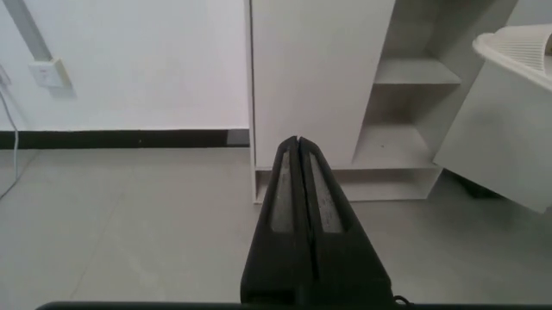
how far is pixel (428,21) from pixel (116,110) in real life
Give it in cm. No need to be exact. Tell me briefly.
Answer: About 101 cm apart.
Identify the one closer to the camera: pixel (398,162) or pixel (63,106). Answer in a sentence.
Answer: The nearer one is pixel (398,162).
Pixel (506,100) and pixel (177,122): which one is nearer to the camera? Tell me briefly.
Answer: Pixel (506,100).
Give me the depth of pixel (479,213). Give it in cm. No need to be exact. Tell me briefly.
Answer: Close to 87 cm.
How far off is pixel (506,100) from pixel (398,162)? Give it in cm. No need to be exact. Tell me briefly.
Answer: Somewhere around 28 cm.
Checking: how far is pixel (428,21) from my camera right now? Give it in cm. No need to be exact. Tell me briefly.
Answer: Depth: 79 cm.
